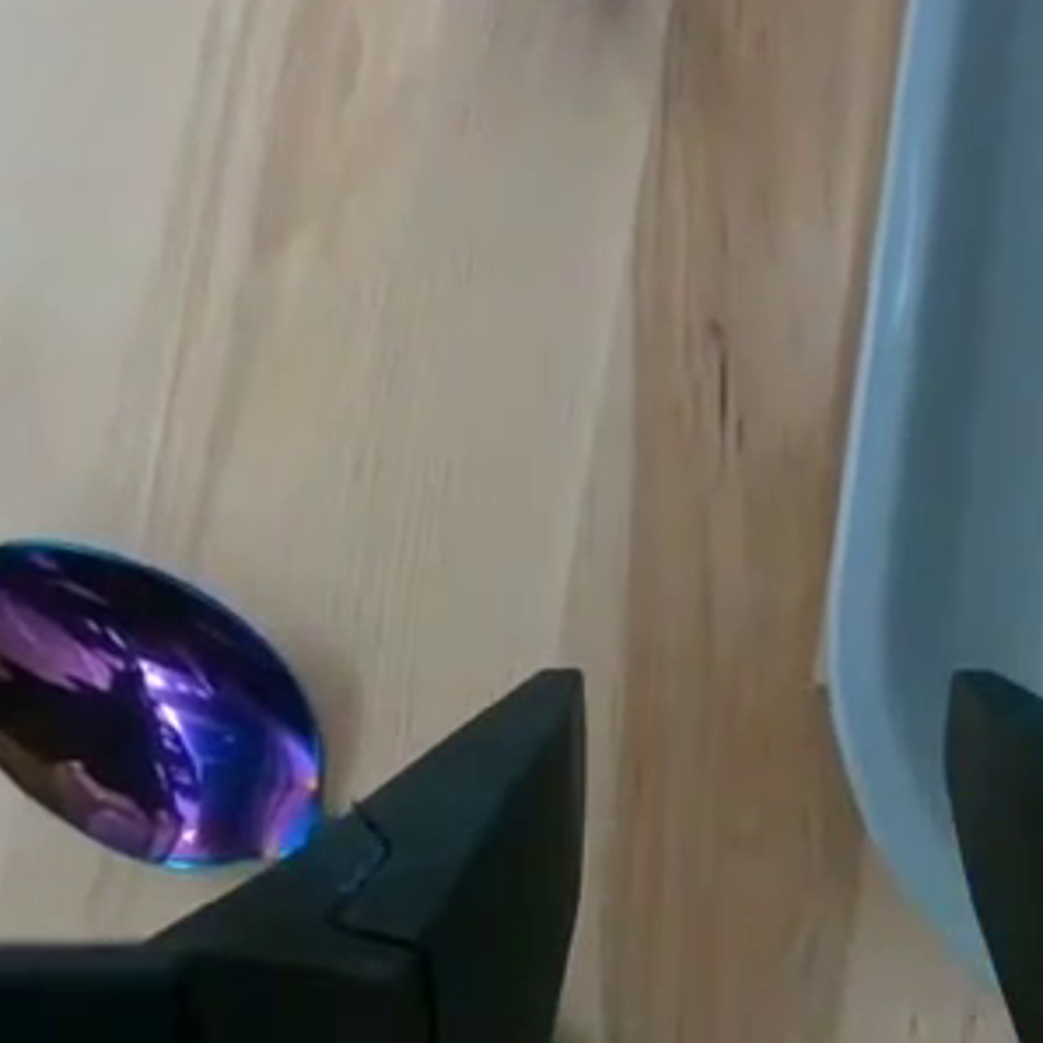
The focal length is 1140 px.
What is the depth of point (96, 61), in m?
0.21
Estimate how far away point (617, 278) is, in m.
0.20
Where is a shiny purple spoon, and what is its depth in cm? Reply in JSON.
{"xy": [131, 701], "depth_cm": 17.2}
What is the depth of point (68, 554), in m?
0.18
